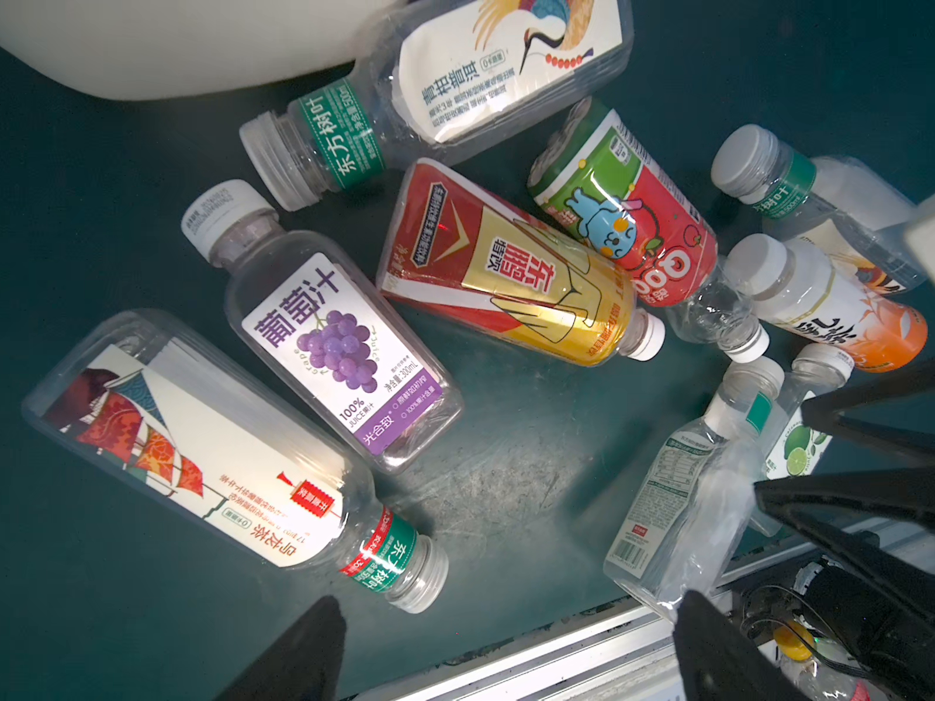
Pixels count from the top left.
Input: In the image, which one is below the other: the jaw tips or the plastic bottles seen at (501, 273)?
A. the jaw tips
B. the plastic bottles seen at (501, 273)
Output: A. the jaw tips
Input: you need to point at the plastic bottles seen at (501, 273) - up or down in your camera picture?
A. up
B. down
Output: A. up
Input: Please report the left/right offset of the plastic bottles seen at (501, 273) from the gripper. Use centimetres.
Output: 0.4 centimetres left
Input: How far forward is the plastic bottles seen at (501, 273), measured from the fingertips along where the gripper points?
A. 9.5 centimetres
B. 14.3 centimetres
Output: B. 14.3 centimetres
